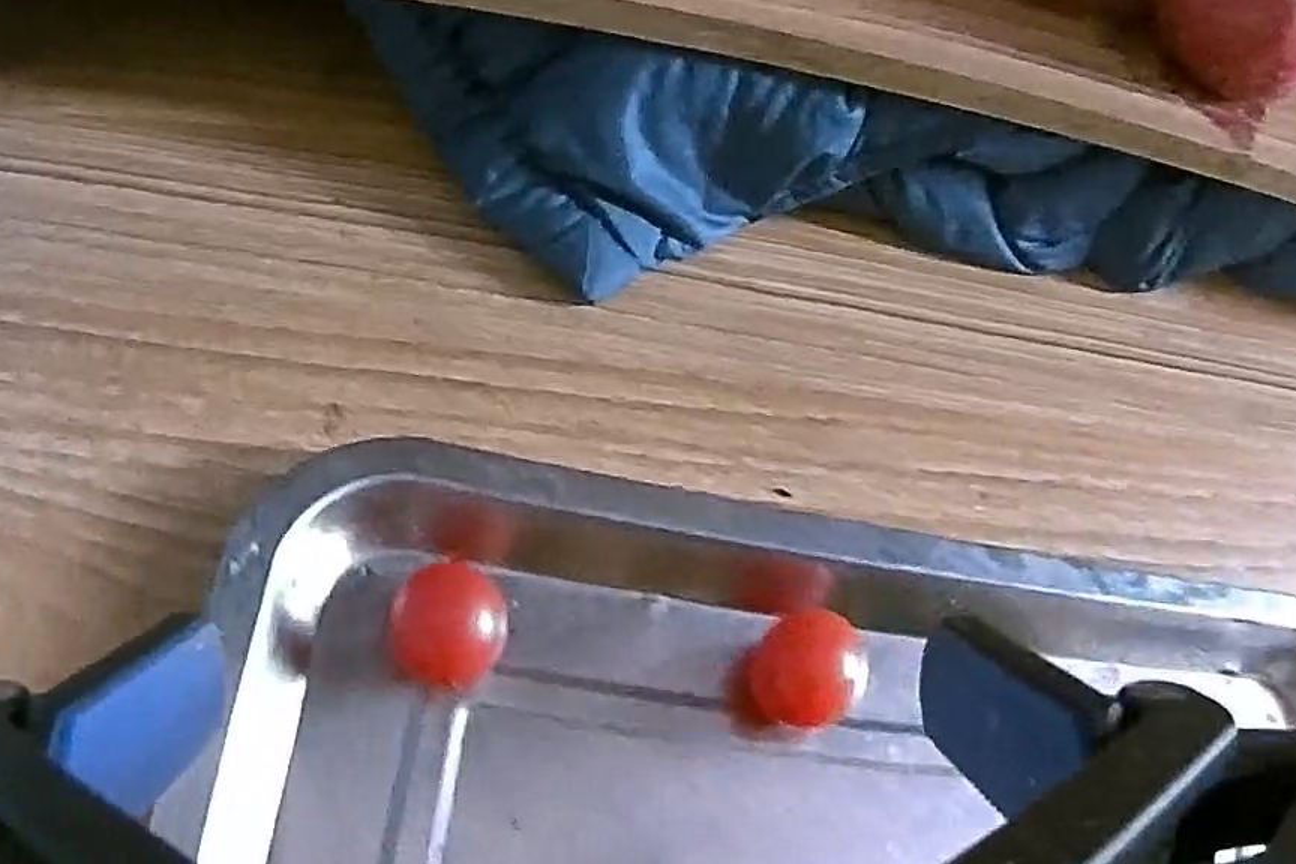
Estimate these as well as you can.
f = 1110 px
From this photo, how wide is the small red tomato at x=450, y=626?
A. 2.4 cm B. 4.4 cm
A. 2.4 cm
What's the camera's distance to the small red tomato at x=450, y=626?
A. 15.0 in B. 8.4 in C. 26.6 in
B. 8.4 in
